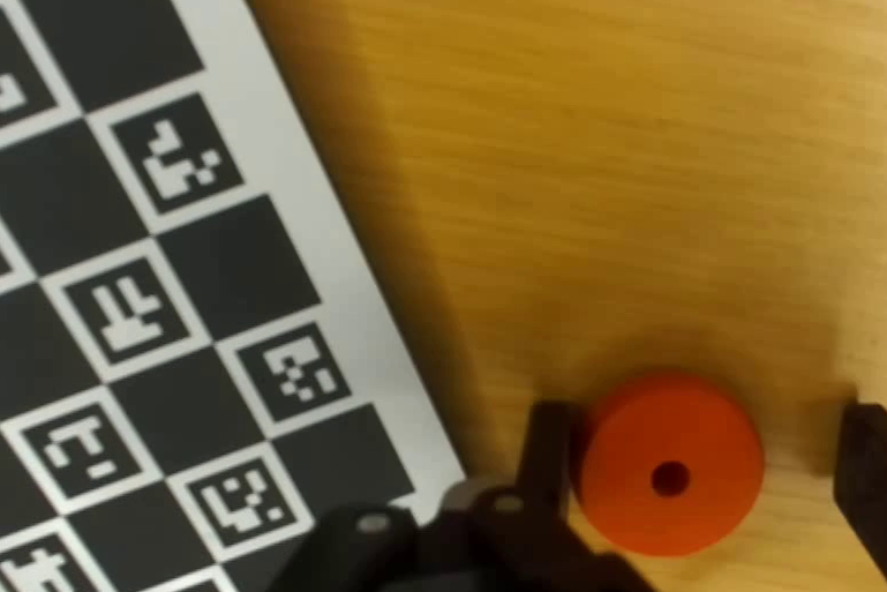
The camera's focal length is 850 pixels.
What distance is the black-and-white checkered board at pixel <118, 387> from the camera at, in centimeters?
14.6 cm
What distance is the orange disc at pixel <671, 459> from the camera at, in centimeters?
16.1 cm
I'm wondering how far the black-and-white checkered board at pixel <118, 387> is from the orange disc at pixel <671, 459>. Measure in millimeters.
100 mm
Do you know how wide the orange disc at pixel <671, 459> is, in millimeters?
35 mm
